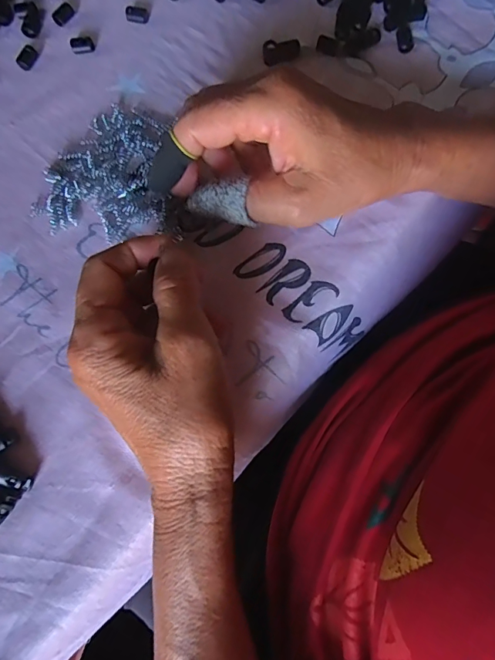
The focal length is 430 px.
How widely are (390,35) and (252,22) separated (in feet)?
0.327

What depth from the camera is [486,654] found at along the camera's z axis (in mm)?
134

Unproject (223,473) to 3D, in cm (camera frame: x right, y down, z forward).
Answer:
(-1.0, 6.3, 19.0)

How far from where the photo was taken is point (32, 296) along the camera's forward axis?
0.271 meters

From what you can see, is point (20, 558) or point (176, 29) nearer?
point (20, 558)

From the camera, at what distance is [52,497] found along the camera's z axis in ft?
0.797

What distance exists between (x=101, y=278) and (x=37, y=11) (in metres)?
0.253

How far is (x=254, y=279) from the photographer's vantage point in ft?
0.895

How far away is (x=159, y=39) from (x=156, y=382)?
0.874 feet

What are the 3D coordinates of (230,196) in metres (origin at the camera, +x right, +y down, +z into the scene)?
(-0.009, -0.072, 0.232)

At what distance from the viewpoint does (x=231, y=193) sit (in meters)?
0.232

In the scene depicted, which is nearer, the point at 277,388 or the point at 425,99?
the point at 277,388

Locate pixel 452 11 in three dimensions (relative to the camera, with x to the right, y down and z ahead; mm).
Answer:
(151, -233, 316)

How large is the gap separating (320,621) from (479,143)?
265 mm

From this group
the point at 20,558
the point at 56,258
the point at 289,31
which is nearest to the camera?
the point at 20,558

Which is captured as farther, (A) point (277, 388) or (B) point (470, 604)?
(A) point (277, 388)

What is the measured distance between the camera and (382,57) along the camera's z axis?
30.8 cm

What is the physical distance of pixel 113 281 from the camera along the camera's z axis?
20.9cm

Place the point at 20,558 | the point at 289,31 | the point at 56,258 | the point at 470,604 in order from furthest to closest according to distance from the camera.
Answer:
the point at 289,31 → the point at 56,258 → the point at 20,558 → the point at 470,604

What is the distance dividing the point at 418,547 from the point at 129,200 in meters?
0.248

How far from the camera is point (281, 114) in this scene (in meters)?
0.205

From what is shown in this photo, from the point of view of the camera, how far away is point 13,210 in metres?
0.286

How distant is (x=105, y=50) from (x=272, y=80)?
7.09 inches
